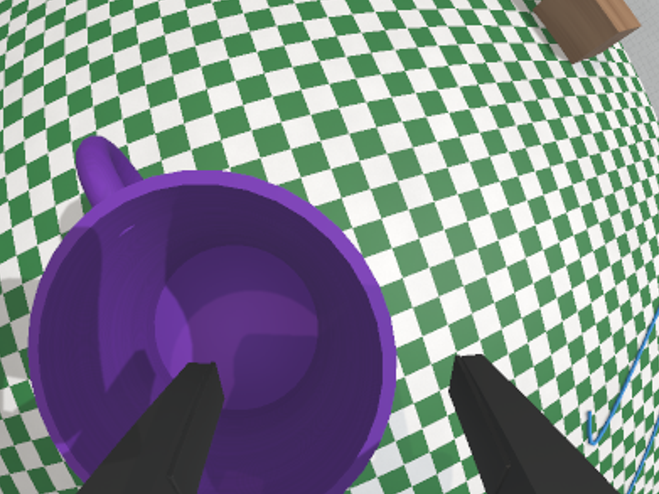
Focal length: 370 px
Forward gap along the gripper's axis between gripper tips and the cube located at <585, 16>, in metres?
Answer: ~0.162 metres.
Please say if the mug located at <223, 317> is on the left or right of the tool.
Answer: Left.
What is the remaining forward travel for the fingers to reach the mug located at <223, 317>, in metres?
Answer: ~0.068 metres.
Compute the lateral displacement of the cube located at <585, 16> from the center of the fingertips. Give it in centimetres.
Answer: Right: 17.7 centimetres.
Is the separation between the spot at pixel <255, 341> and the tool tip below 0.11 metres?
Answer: Yes.
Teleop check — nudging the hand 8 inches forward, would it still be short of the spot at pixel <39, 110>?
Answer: No.
